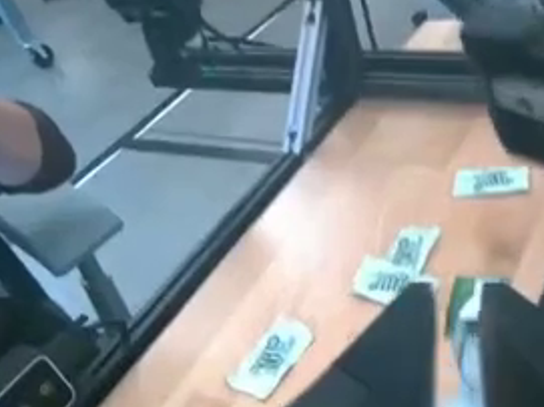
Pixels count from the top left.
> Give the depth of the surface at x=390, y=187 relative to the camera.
The camera is 21.8 inches from the surface at x=390, y=187.
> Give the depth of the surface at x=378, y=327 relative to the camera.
The camera is 3.4 inches from the surface at x=378, y=327.
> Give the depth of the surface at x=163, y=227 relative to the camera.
The camera is 94.5 inches from the surface at x=163, y=227.
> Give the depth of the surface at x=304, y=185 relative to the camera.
The camera is 23.5 inches from the surface at x=304, y=185.
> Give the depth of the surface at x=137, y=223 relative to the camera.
The camera is 97.5 inches from the surface at x=137, y=223.
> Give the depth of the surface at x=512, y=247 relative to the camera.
The camera is 17.7 inches from the surface at x=512, y=247.
